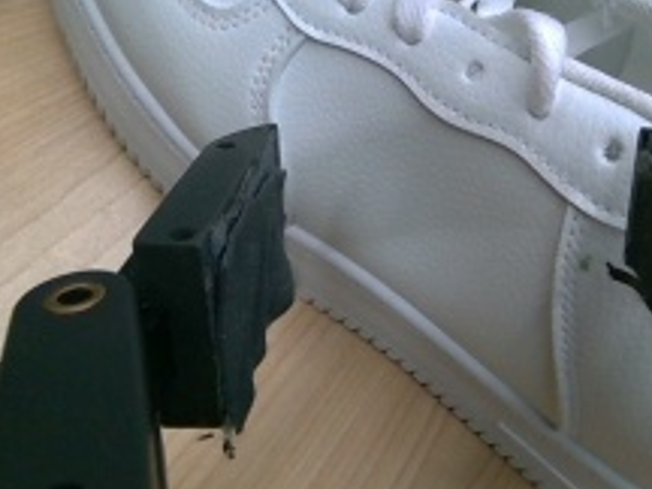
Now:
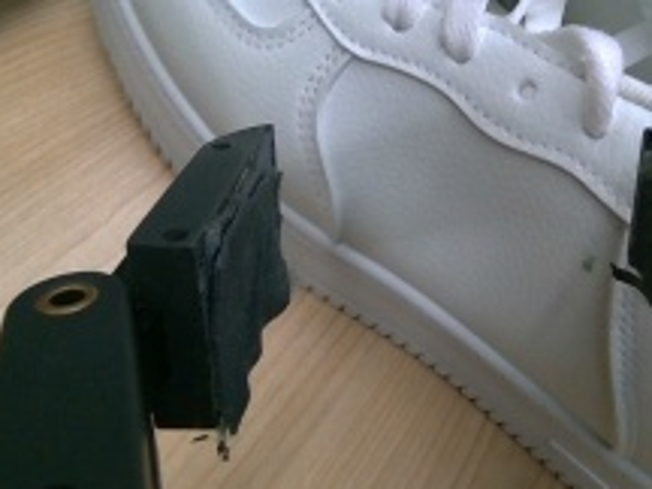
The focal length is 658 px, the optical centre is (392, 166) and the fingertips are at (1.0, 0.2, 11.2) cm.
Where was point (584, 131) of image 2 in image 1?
[528, 111]
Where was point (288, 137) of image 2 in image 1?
[245, 119]
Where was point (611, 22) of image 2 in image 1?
[563, 12]
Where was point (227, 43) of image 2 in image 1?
[182, 22]
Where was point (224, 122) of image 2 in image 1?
[180, 102]
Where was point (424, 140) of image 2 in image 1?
[374, 121]
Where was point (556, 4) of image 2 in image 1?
out of view
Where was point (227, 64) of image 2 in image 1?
[182, 44]
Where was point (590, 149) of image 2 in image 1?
[533, 128]
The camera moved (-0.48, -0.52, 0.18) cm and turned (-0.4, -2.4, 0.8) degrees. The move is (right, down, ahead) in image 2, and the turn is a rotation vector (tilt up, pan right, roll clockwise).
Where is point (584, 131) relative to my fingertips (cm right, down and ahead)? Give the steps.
Match in image 1: (528, 111)
Lens distortion: small
Corrected for the turn = (528, 111) rotated by (0.4, 2.4, -0.8) degrees = (556, 104)
Parallax in x = 556 - 584 = -28 px
Pixels from centre = 556 - 392 = 164 px
Depth = (focal length * move right - pixels from centre * move ahead) / parallax = (658 * (-0.48) - 164 * 0.18) / (-28) = (-315.84 - 29.52) / (-28) = -345.36 / (-28) = 12.3 cm
Right of the camera = (x - centre x) * depth / focal length = (584 - 392) * 12.3 / 658 = 3.6 cm
Down from the camera = (y - centre y) * depth / focal length = (131 - 166) * 12.3 / 658 = -0.7 cm
From the fingertips = (right, down, depth) - fingertips = (3.6, -0.7, 12.3) - (1.0, 0.2, 11.2) = (2.6, -0.9, 1.1) cm
Between the fingers? maybe
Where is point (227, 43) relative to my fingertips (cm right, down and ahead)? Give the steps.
Match in image 1: (182, 22)
Lens distortion: small
Corrected for the turn = (182, 22) rotated by (0.4, 2.4, -0.8) degrees = (210, 22)
Parallax in y = 22 - 43 = -21 px
Pixels from centre = 22 - 166 = -144 px
Depth = (focal length * move down - pixels from centre * move ahead) / parallax = (658 * (-0.52) - (-144) * 0.18) / (-21) = (-342.16 - (-25.92)) / (-21) = -316.24 / (-21) = 15.1 cm
Right of the camera = (x - centre x) * depth / focal length = (227 - 392) * 15.1 / 658 = -3.8 cm
Down from the camera = (y - centre y) * depth / focal length = (43 - 166) * 15.1 / 658 = -2.8 cm
From the fingertips = (right, down, depth) - fingertips = (-3.8, -2.8, 15.1) - (1.0, 0.2, 11.2) = (-4.8, -3.0, 3.9) cm
Between the fingers? no
